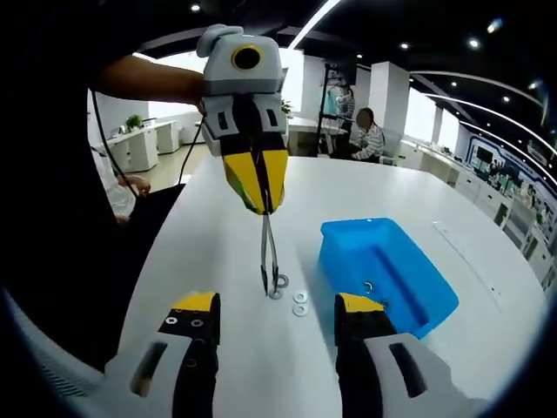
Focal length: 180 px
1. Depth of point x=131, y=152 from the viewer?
89.7 in
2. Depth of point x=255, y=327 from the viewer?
6.0 in
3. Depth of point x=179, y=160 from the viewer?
116.2 in
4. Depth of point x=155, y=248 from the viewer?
8.8 in
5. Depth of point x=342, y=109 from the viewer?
64.1 in
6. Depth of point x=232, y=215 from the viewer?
12.3 in
